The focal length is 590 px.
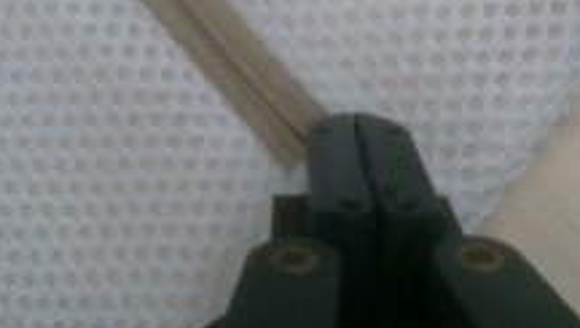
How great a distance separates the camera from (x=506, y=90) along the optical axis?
9.2 centimetres

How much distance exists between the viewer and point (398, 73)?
0.310ft

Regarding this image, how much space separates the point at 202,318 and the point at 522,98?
6.1 cm

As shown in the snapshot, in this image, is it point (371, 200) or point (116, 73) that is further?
point (116, 73)

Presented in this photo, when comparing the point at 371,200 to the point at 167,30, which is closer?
the point at 371,200

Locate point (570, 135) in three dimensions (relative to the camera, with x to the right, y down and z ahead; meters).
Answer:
(0.051, -0.005, 0.105)

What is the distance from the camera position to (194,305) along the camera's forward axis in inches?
3.63

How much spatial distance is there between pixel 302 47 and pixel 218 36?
14mm

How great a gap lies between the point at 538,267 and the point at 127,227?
73 millimetres

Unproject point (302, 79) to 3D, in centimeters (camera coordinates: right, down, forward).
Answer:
(0.2, -1.4, 9.7)

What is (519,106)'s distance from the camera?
0.299 ft

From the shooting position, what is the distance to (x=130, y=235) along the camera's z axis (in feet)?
0.308

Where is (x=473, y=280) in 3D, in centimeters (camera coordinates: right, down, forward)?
(1.9, 1.2, 6.2)

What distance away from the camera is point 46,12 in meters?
0.100

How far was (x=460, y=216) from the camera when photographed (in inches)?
3.66

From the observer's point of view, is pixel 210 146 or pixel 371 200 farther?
pixel 210 146

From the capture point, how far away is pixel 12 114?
99 mm

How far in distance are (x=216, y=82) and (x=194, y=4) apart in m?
0.015

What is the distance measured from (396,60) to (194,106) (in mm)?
34

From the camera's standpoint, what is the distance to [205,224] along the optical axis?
0.093 meters
